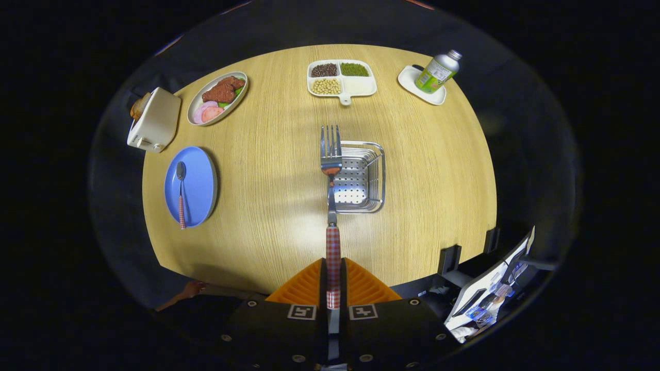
<question>What is the distance between point (451, 130) and point (205, 190), measured point to point? (in m) No need to be exact. Digits only.</question>
<answer>0.57</answer>
<question>What is the distance between point (389, 280) and point (281, 157), measured point to point? (in m) No need to be exact. Digits only.</question>
<answer>0.35</answer>
<question>What is the distance between point (427, 202) and point (383, 96), measured point to point? (in m) No need to be exact. Digits only.</question>
<answer>0.27</answer>
